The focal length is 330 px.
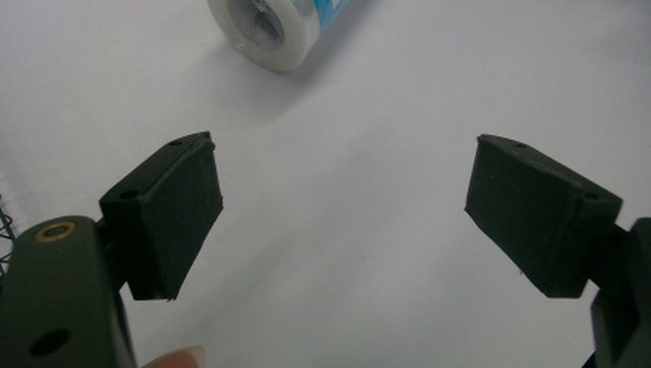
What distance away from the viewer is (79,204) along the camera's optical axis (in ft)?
0.496

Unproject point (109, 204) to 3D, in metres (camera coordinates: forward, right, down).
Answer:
(0.068, -0.044, 0.004)

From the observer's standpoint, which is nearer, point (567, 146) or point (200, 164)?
point (200, 164)

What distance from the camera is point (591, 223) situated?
0.071 metres

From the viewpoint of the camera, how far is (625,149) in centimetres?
20.2

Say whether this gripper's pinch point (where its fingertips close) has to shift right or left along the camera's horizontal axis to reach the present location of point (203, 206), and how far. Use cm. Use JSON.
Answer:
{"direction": "left", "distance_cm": 3.9}

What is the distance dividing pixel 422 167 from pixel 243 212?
9.7cm

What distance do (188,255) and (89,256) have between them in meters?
0.027

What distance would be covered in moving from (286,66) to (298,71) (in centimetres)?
2.1

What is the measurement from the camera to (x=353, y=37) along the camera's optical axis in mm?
210

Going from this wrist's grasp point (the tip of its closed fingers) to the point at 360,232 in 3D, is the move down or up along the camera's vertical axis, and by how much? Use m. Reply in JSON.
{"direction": "down", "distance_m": 0.028}

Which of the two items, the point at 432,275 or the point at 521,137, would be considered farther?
the point at 521,137

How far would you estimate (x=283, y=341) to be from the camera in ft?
0.460

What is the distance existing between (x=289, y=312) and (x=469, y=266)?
0.089 m

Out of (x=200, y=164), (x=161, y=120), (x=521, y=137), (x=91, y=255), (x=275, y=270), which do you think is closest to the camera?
(x=91, y=255)

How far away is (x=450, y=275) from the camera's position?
16.0 cm

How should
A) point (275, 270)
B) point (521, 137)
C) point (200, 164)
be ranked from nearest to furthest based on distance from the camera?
point (200, 164) → point (275, 270) → point (521, 137)

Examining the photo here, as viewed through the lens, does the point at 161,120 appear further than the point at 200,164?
Yes

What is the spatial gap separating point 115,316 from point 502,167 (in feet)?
0.305

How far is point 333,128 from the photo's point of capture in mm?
183

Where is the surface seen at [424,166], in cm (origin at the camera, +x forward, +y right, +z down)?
(18.1, 5.4, -1.0)

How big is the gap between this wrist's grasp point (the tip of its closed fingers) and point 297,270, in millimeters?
65

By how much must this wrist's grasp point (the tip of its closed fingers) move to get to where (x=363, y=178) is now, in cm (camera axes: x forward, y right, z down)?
(6.6, 1.5, 0.2)

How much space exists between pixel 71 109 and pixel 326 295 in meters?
0.158

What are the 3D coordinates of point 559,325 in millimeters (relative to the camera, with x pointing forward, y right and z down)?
(158, 112, 68)

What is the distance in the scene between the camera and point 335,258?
0.156 meters

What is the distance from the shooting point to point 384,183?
17.4 cm
